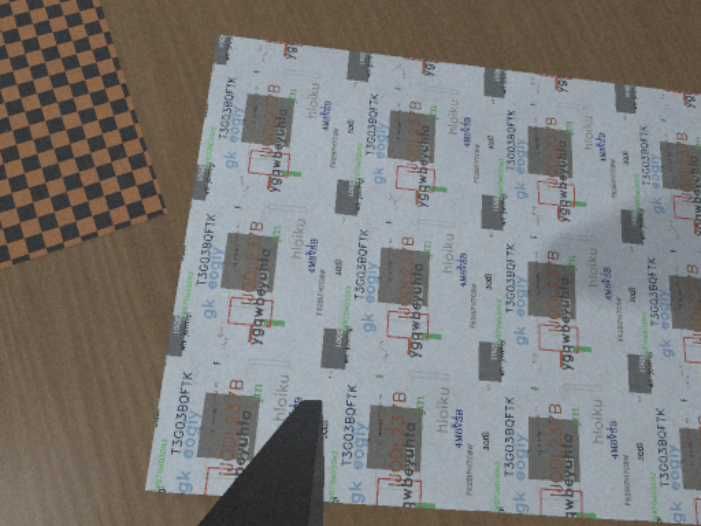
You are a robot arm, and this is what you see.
1. Which one is closer up, the spot at column 170, row 60 or the spot at column 36, row 99?
A: the spot at column 36, row 99
B: the spot at column 170, row 60
B: the spot at column 170, row 60
2. How far away from the viewer does the spot at column 433, row 462 sit?
A: 191 millimetres
B: 288 millimetres
A: 191 millimetres
3. Depth reading at the spot at column 552, row 314?
A: 208 millimetres
B: 135 millimetres
C: 321 millimetres
D: 495 millimetres
A: 208 millimetres
